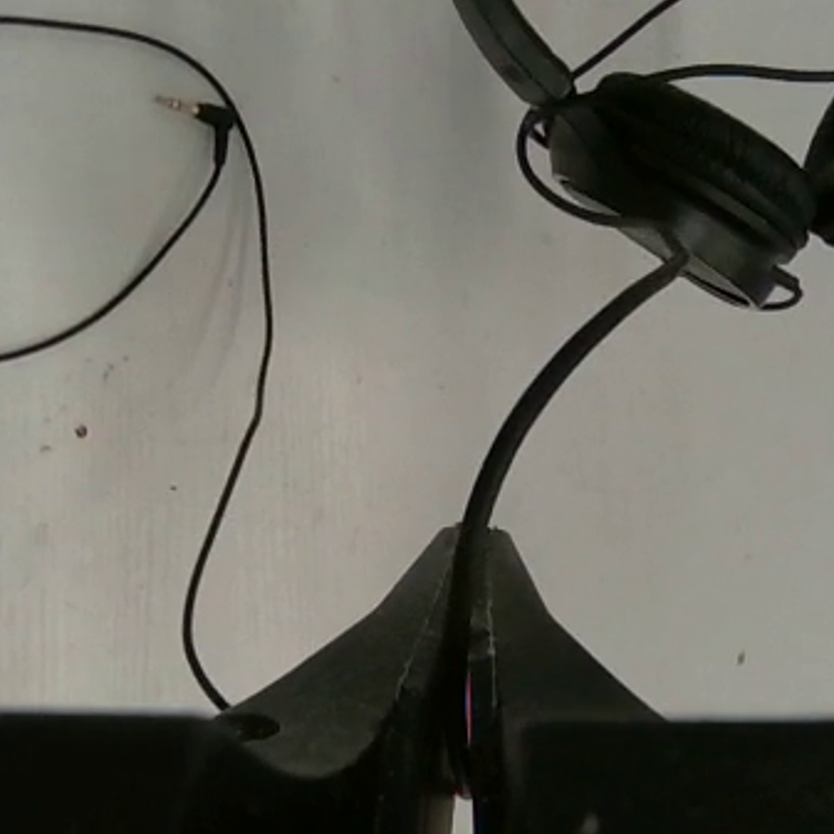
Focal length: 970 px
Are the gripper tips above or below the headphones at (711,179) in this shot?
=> below
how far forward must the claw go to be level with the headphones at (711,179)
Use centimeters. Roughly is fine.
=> 11
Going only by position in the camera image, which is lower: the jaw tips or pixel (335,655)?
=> pixel (335,655)
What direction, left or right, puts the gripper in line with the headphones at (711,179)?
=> right
